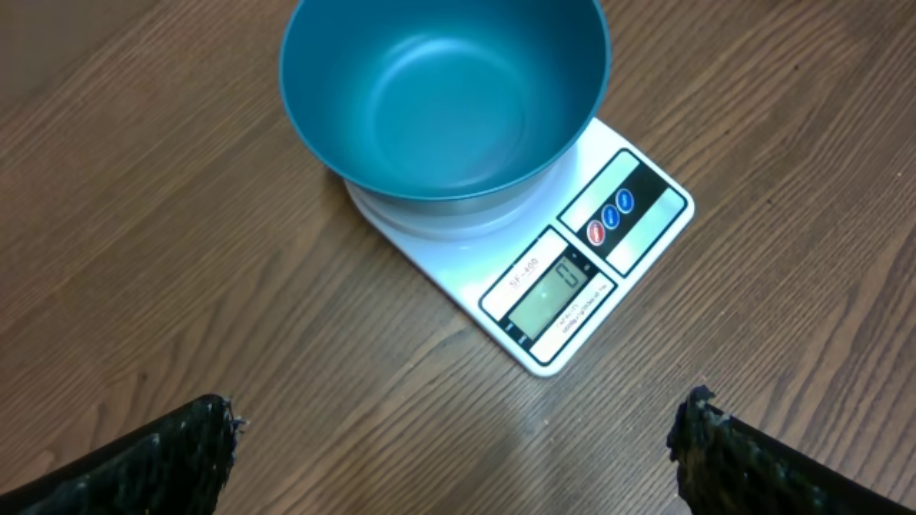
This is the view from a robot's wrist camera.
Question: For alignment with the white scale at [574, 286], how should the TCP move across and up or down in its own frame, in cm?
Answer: The gripper should go 6.9 centimetres right and 6.5 centimetres down.

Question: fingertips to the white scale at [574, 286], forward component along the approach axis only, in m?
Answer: Estimated 0.172 metres.

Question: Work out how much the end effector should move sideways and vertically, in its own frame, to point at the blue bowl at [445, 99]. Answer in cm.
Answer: The alignment correction needed for the blue bowl at [445, 99] in gripper coordinates is 0.9 centimetres left and 3.3 centimetres up.

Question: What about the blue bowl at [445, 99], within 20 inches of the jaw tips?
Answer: yes

